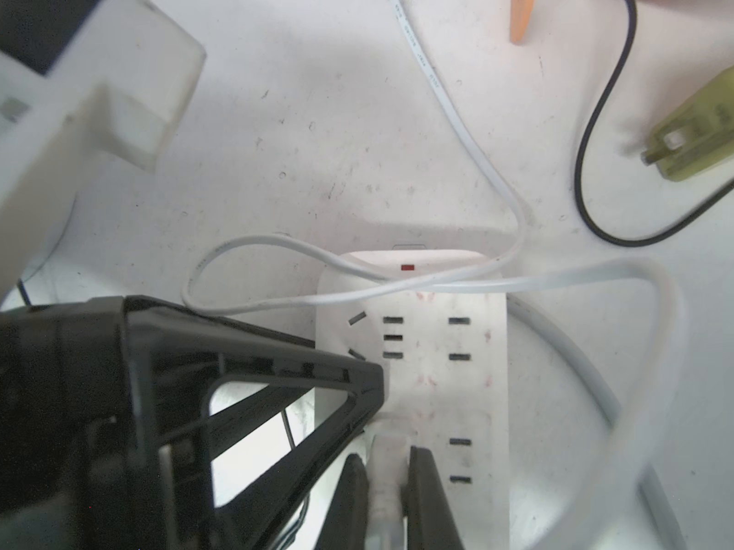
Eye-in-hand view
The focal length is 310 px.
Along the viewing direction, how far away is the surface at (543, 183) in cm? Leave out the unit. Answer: 15.4
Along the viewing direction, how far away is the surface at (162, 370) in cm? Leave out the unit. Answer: 6.1
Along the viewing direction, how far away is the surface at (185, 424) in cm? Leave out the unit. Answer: 6.3
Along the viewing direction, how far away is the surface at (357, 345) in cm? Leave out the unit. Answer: 12.0
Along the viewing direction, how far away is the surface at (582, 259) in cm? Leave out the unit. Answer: 15.0
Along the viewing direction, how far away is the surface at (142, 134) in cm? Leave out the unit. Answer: 7.1
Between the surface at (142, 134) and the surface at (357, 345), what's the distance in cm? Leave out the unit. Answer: 9.1
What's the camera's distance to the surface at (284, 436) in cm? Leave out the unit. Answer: 14.6
